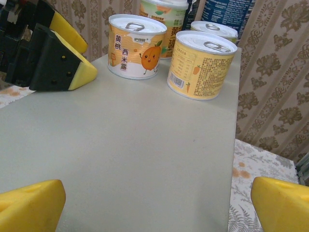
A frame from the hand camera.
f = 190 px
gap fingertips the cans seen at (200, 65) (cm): 15.5
